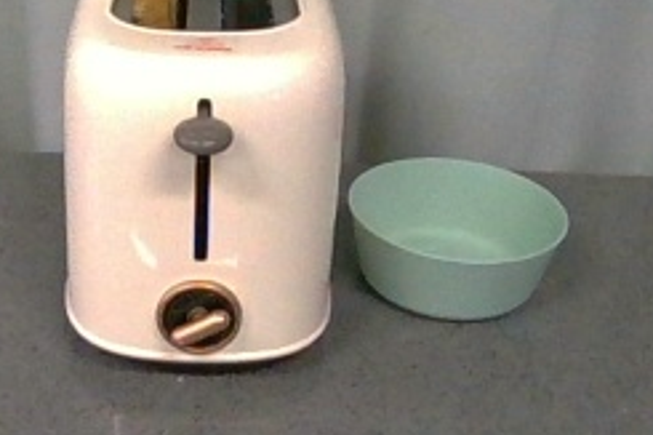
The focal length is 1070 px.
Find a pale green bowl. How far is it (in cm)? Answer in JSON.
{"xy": [459, 268], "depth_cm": 54.3}
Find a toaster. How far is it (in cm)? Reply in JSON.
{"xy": [203, 126], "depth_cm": 43.2}
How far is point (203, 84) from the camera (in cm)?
44.3
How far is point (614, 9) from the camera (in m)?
0.686
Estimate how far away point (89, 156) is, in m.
0.467
